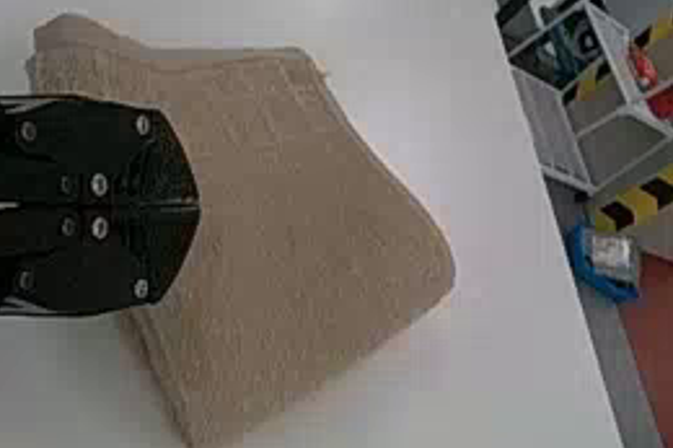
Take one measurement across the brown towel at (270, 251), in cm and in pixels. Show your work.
Actual size ≈ 21.1 cm
Opposite edges: (169, 49), (332, 375)
Apparent size = √((332 - 169)² + (375 - 49)²) = 364 px
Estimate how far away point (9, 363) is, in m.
0.225
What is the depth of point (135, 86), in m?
0.304
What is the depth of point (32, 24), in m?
0.307
